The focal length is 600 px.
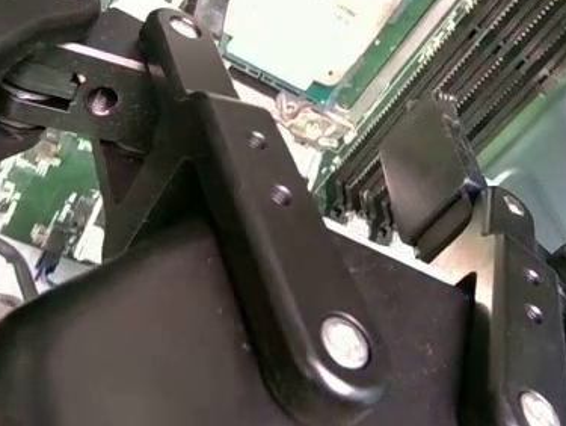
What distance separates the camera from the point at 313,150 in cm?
20.9

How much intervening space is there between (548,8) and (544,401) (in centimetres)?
14.0

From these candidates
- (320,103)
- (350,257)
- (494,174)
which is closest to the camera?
(350,257)

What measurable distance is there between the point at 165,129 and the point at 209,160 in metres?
0.018

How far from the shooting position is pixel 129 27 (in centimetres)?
11.6

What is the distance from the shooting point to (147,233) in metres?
0.103

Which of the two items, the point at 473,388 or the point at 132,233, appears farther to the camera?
the point at 132,233

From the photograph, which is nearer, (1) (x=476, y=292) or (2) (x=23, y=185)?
(1) (x=476, y=292)

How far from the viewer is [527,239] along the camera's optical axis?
12.0cm

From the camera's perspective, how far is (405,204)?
0.468ft

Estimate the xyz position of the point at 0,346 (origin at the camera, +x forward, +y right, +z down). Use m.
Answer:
(0.058, -0.027, 0.013)

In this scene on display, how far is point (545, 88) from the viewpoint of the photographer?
0.196 m

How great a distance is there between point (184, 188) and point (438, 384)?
0.048 metres

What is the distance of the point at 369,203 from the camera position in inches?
8.63

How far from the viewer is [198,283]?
0.073 meters

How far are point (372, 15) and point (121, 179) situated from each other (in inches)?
3.77

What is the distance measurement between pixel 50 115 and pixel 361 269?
58 millimetres

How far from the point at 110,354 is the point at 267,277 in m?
0.020

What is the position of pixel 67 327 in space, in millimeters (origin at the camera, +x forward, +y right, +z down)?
(60, -21, 11)

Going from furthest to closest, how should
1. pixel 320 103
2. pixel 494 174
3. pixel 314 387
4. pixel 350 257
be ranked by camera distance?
1. pixel 494 174
2. pixel 320 103
3. pixel 350 257
4. pixel 314 387

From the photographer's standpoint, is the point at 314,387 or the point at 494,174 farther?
the point at 494,174

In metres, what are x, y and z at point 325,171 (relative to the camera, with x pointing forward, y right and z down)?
(0.219, 0.015, -0.015)

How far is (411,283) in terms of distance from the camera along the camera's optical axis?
0.094 m
